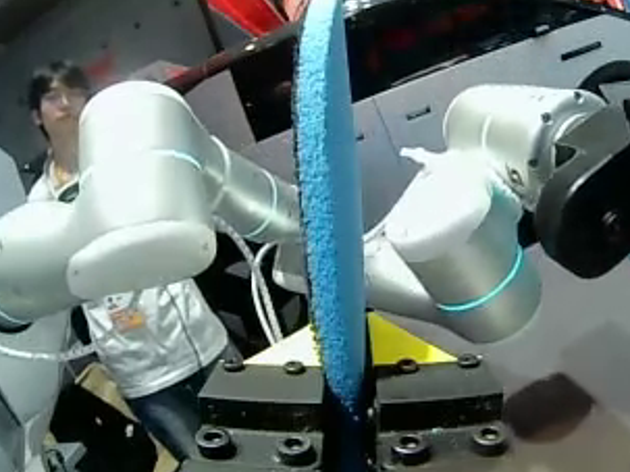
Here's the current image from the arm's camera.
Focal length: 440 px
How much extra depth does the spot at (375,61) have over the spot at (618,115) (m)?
2.27m
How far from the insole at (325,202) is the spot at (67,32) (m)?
7.26m
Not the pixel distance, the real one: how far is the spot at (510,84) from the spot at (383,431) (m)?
2.76m
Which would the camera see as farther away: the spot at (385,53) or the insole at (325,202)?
the spot at (385,53)
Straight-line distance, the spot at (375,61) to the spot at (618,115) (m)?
2.48m
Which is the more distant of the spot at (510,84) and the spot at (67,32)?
the spot at (67,32)
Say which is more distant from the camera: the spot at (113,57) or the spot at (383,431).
the spot at (113,57)
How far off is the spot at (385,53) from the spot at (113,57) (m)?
4.82m
